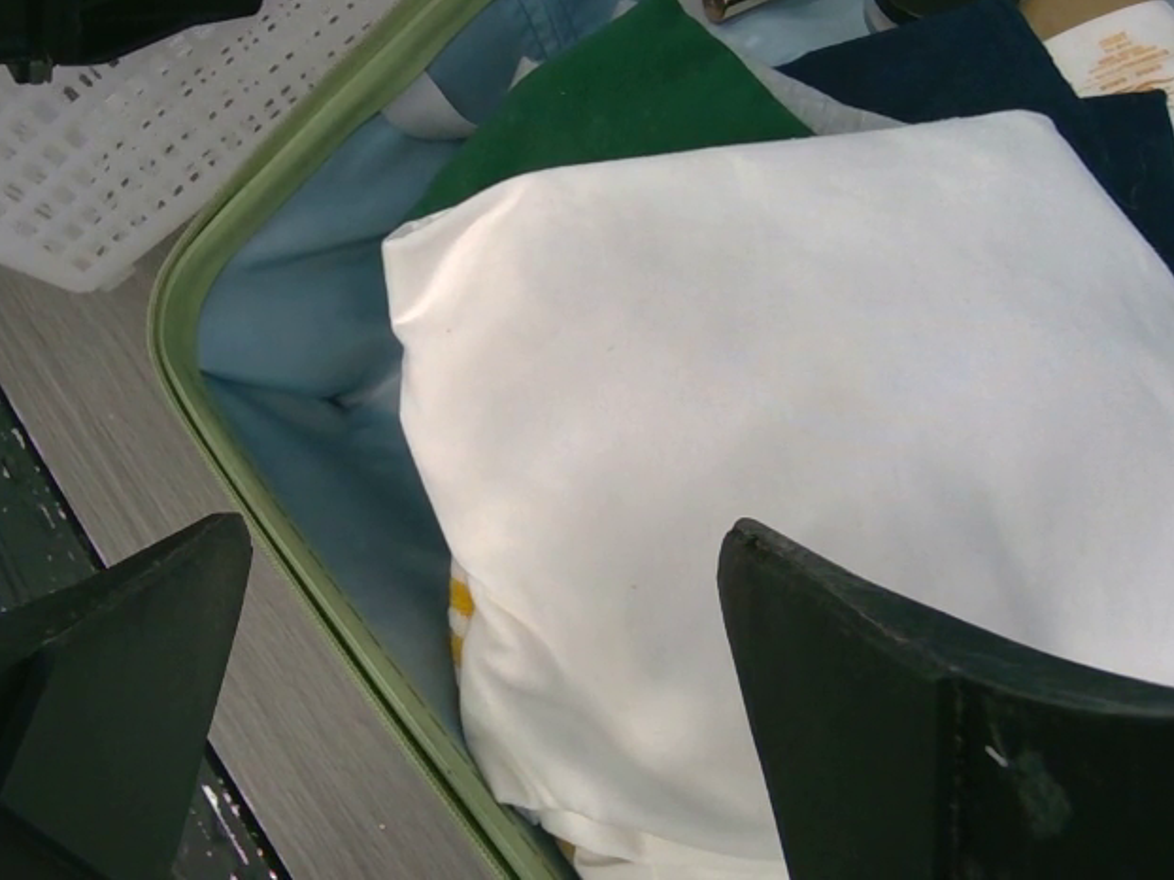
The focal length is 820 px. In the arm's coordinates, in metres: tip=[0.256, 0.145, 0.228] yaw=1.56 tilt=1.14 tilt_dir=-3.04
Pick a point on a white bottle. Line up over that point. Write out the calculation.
White bottle: pixel (1122, 40)
Going straight down, the gripper lands at: (559, 578)
Error right in the picture ≈ 0.215 m
Error up in the picture ≈ 0.206 m
Picture right, in the arm's axes = (cos(yaw), sin(yaw)) = (cos(1.56), sin(1.56)) = (0.011, 1.000)
Picture up, in the arm's axes = (-sin(yaw), cos(yaw)) = (-1.000, 0.011)
Move = error right · picture right + error up · picture up = 0.215 · (0.011, 1.000) + 0.206 · (-1.000, 0.011) = (-0.204, 0.217) m
Goal = tip + move = (0.256, 0.145) + (-0.204, 0.217) = (0.052, 0.362) m
Length of the move = √((-0.204)² + 0.217²) = 0.298 m
Lined up before moving (within 0.02 m)? 0.298 ≥ 0.02, so no
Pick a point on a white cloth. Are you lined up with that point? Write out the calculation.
White cloth: pixel (844, 337)
Going straight down, the gripper lands at: (559, 578)
Error right in the picture ≈ 0.085 m
Error up in the picture ≈ 0.065 m
Picture right, in the arm's axes = (cos(yaw), sin(yaw)) = (cos(1.56), sin(1.56)) = (0.011, 1.000)
Picture up, in the arm's axes = (-sin(yaw), cos(yaw)) = (-1.000, 0.011)
Move = error right · picture right + error up · picture up = 0.085 · (0.011, 1.000) + 0.065 · (-1.000, 0.011) = (-0.064, 0.086) m
Goal = tip + move = (0.256, 0.145) + (-0.064, 0.086) = (0.192, 0.231) m
Length of the move = √((-0.064)² + 0.086²) = 0.107 m
Lined up (within 0.02 m)? 0.107 ≥ 0.02, so no
